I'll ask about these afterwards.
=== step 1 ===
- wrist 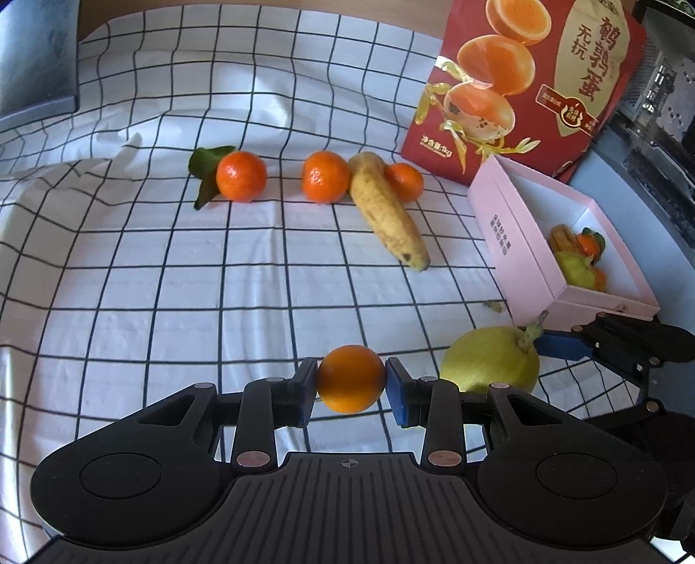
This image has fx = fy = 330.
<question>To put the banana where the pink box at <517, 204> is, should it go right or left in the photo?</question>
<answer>Right.</answer>
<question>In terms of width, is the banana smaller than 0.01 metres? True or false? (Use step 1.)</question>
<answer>False.</answer>
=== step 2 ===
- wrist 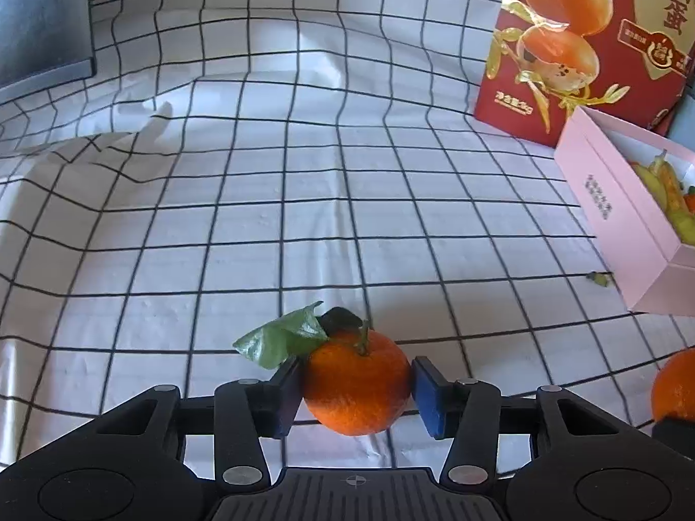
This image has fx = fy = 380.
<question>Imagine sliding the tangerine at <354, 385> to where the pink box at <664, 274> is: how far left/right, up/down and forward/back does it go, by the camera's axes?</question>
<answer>Right 0.201 metres / up 0.036 metres / forward 0.065 metres.</answer>
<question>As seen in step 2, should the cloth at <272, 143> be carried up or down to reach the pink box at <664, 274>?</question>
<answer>Down.</answer>
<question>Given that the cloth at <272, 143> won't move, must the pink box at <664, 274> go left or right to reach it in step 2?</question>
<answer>Left.</answer>
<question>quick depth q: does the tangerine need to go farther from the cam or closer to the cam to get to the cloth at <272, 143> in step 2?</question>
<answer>Farther.</answer>
